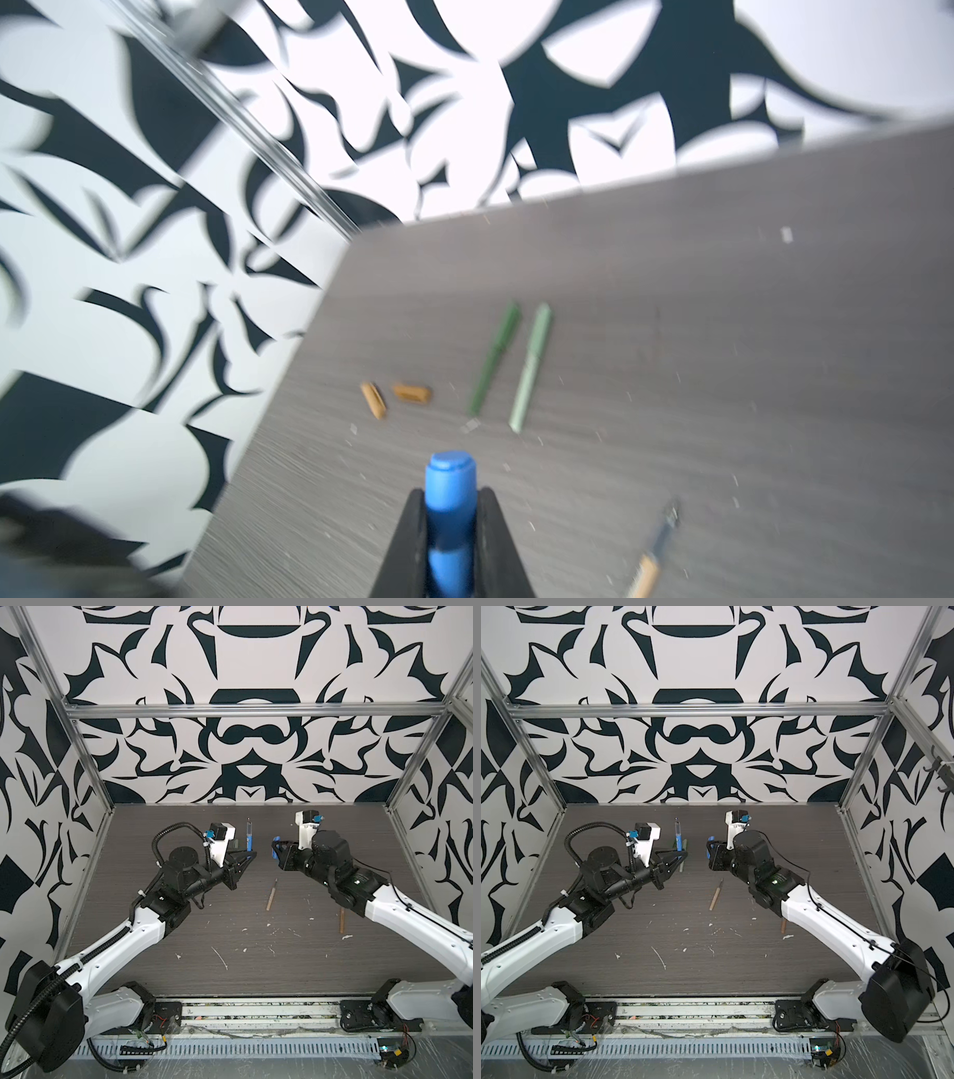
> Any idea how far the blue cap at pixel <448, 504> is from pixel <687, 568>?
about 279 mm
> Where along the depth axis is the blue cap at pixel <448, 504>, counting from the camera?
about 79 mm
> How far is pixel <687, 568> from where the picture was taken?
about 262 mm
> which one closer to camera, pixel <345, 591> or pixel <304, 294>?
pixel <345, 591>
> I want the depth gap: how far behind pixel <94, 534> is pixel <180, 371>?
about 416 mm
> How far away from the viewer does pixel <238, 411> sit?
about 627 mm
